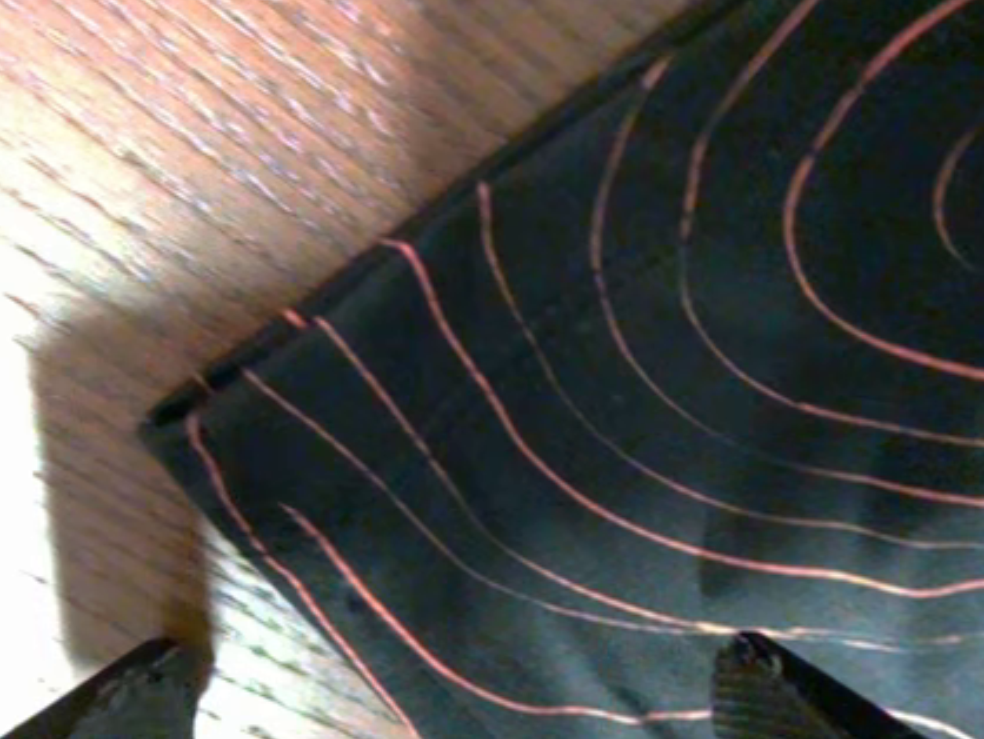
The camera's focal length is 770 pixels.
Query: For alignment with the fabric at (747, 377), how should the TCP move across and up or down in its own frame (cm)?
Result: Right by 3.8 cm, up by 3.2 cm.
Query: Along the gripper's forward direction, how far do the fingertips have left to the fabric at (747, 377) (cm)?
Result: Roughly 1.9 cm.
